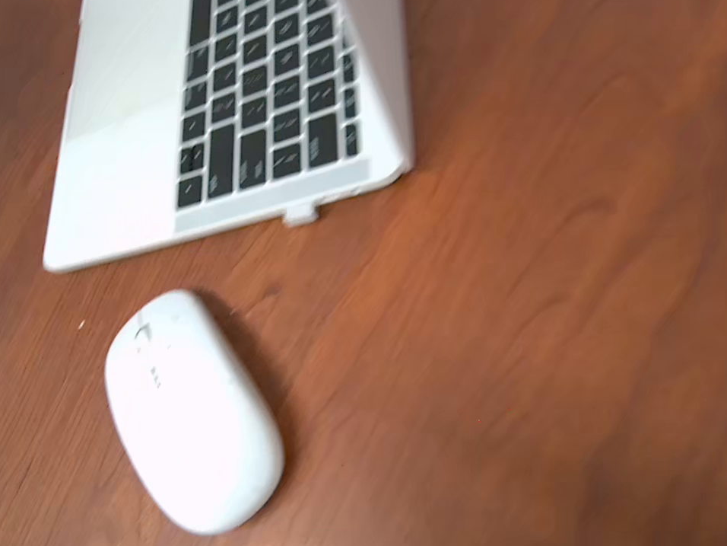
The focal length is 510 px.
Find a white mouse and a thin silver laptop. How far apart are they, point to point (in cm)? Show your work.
White mouse: at (192, 416), depth ≈ 21.2 cm
Thin silver laptop: at (237, 98), depth ≈ 28.0 cm
Gap across the image ≈ 15.4 cm
Depth gap = 28.0 - 21.2 = 6.8 cm
Total distance = sqrt(gap across the image^2 + depth gap^2) = sqrt(15.4^2 + 6.8^2) = 16.8 cm
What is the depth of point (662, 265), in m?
0.178
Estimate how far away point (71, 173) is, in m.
0.326
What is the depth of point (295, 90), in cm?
26.3
